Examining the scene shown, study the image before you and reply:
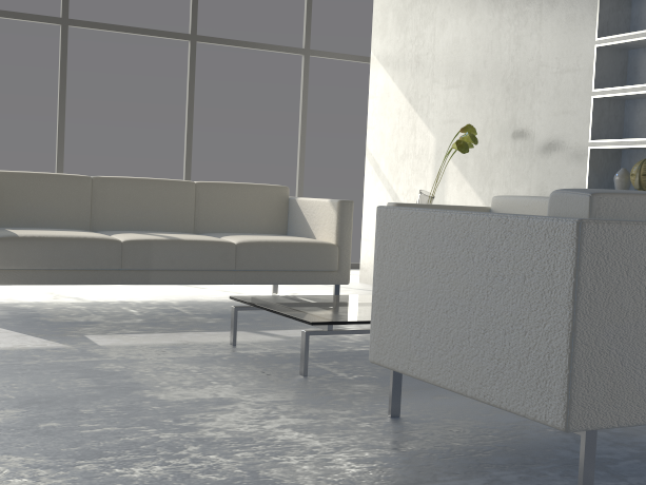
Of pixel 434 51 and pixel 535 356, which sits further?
pixel 434 51

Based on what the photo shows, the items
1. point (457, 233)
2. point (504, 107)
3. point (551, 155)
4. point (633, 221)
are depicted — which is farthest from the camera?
point (504, 107)

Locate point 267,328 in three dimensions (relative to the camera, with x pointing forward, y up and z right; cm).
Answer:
(422, -39, -25)

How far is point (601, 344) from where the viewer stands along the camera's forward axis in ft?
6.35

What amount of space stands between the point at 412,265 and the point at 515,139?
116 inches

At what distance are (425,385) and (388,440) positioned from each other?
2.45 feet

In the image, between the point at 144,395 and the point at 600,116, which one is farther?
the point at 600,116

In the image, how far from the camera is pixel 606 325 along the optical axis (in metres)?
1.94

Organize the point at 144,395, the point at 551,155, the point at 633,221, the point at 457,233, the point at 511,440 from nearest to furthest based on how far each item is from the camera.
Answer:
the point at 633,221, the point at 457,233, the point at 511,440, the point at 144,395, the point at 551,155

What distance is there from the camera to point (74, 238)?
420cm

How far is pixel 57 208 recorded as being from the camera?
4.74 metres

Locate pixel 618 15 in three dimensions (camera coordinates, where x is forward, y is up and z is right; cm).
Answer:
(470, 114, 148)

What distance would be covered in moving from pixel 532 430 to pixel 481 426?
14cm

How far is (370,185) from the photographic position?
657 centimetres

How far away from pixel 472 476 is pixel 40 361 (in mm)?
1699

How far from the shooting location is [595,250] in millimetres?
1911

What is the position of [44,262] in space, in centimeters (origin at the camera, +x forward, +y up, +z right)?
(413, -9, -123)

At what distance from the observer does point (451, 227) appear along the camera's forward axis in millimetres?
2273

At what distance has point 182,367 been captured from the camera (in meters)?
3.21

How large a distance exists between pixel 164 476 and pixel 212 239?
2.59 meters

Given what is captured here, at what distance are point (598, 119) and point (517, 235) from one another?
286 centimetres

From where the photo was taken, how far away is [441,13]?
5845mm

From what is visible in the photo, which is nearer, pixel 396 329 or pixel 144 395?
pixel 396 329
